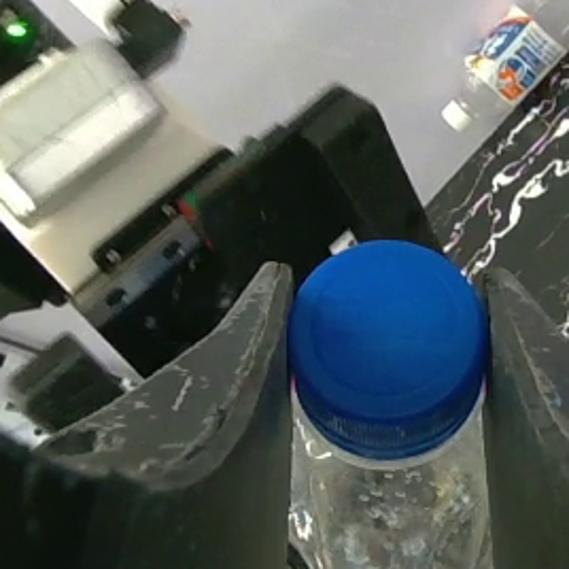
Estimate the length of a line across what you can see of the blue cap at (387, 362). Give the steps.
Real size ~ 3.2 cm
Edge pixels: (387, 240), (387, 457)
Apparent size = 457 - 240 = 217 px
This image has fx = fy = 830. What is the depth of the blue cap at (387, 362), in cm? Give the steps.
Depth = focal length * real size / apparent size = 830 * 3.2 / 217 = 12.2 cm
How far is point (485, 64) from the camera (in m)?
0.759
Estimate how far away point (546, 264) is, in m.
0.677
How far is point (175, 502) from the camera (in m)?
0.062
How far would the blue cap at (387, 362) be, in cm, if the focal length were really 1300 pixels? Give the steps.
Depth = focal length * real size / apparent size = 1300 * 3.2 / 217 = 19.2 cm
